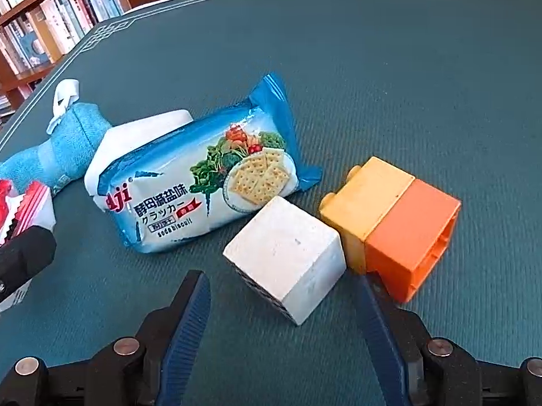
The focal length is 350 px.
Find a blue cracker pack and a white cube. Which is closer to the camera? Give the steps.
Blue cracker pack: at (201, 183), depth ≈ 14.0 cm
White cube: at (289, 254), depth ≈ 11.2 cm
Depths: 11.2 < 14.0
Closer: white cube
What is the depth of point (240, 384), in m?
0.115
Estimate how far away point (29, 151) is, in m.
0.190
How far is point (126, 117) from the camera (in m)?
0.248
